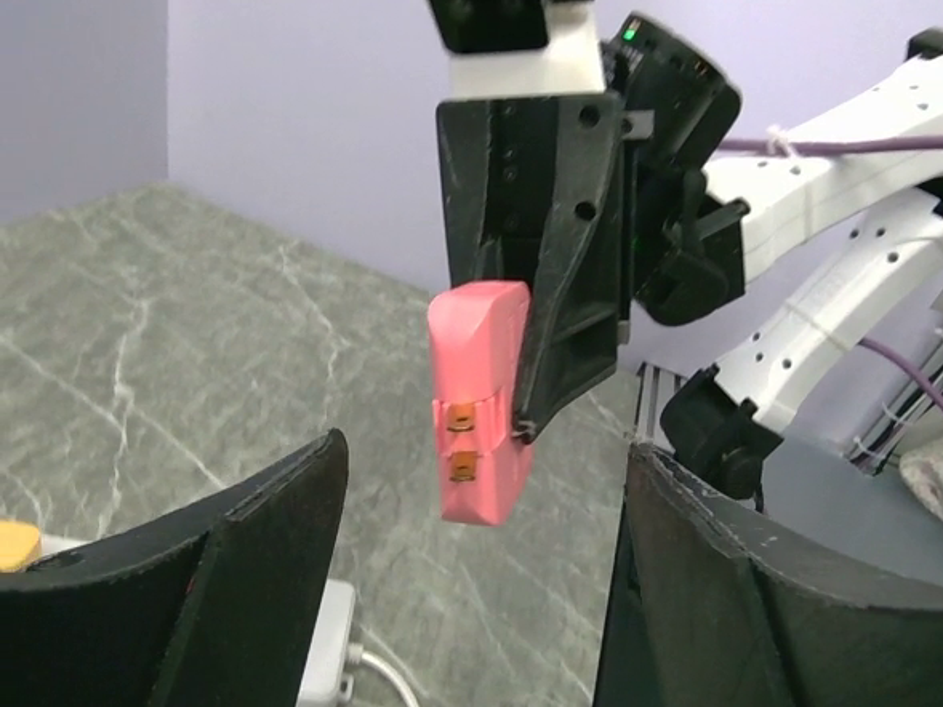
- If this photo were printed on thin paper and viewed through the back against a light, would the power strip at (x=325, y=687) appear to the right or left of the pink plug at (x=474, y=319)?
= right
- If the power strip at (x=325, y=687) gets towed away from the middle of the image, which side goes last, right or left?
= right
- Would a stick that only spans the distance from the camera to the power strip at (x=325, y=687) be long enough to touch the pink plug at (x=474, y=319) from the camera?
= yes
